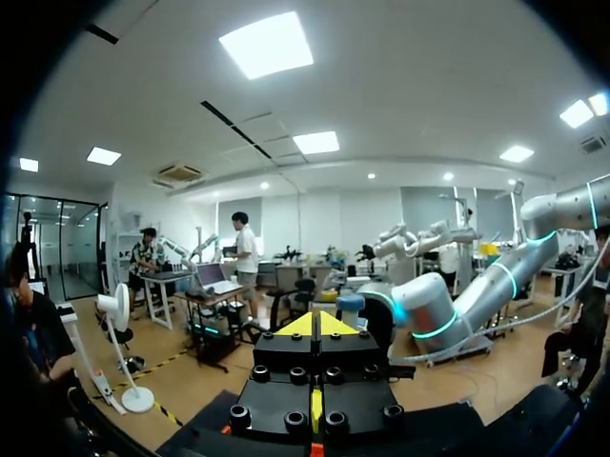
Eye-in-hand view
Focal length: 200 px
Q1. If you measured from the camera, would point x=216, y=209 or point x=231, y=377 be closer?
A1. point x=231, y=377

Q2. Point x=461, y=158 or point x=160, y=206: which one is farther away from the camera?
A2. point x=160, y=206

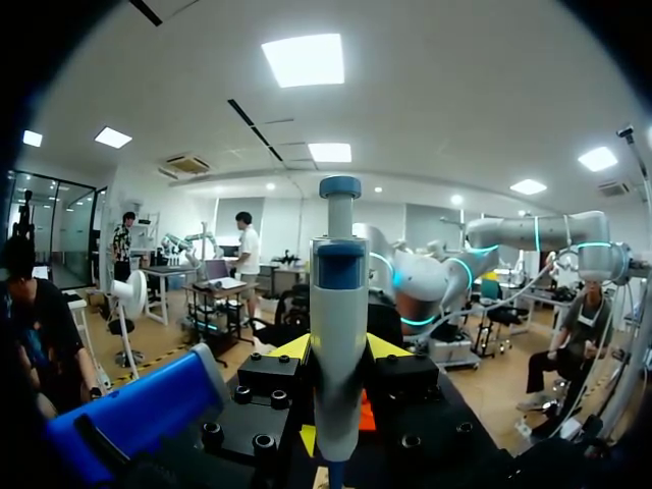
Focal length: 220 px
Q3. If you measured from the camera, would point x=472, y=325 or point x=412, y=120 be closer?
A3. point x=412, y=120

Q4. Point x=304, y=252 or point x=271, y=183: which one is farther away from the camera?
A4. point x=304, y=252

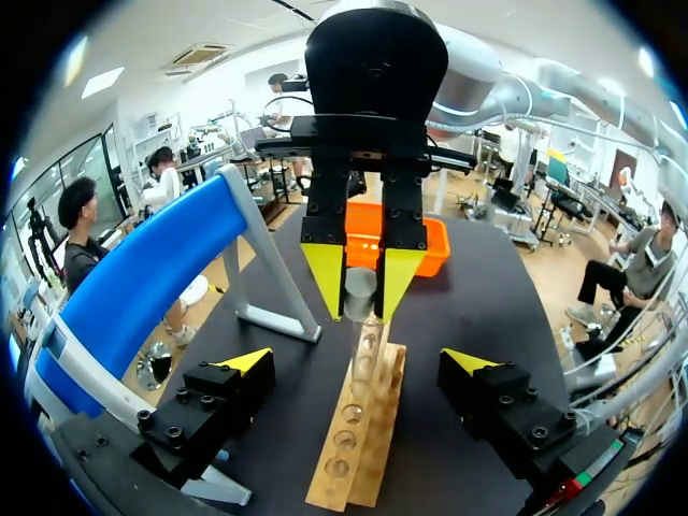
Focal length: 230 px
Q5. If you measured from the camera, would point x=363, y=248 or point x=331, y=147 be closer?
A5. point x=331, y=147

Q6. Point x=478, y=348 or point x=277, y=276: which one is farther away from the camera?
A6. point x=478, y=348

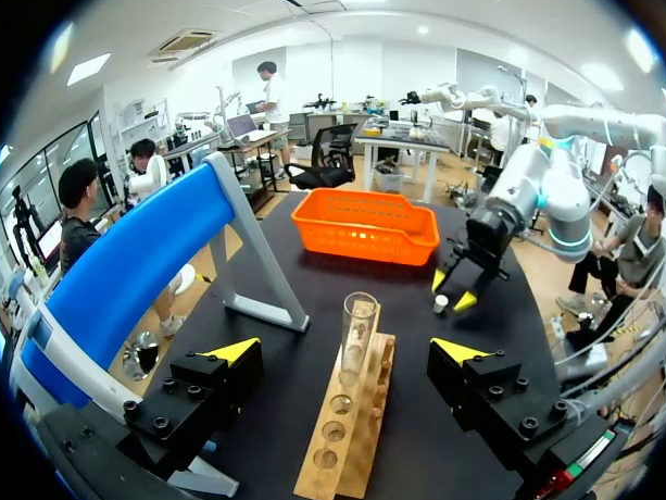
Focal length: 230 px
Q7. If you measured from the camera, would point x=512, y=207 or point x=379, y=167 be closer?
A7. point x=512, y=207

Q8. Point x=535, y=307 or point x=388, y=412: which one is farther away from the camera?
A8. point x=535, y=307

